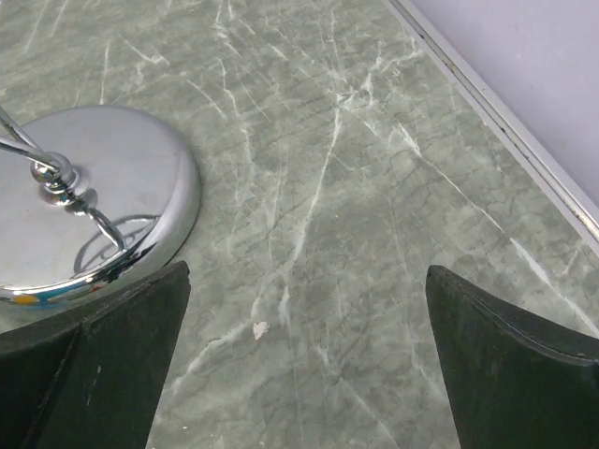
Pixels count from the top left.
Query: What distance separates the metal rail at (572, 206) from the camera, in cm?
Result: 24.5 cm
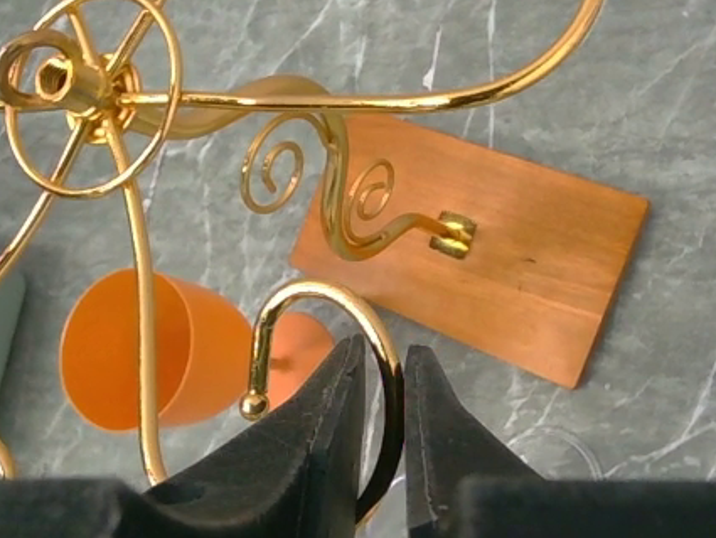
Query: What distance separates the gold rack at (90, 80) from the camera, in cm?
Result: 18.5 cm
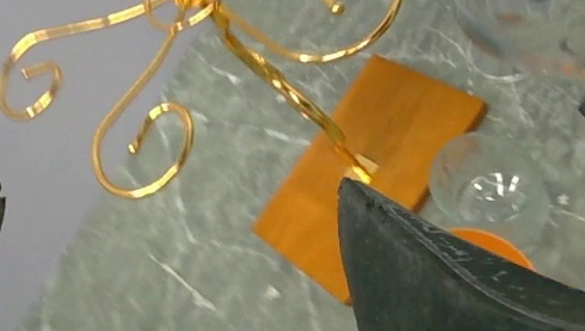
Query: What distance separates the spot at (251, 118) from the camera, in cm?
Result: 67.2 cm
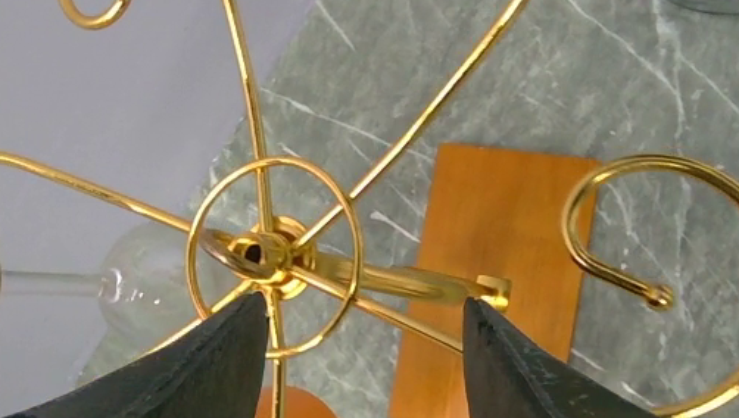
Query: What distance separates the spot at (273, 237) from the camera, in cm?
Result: 18.2 cm
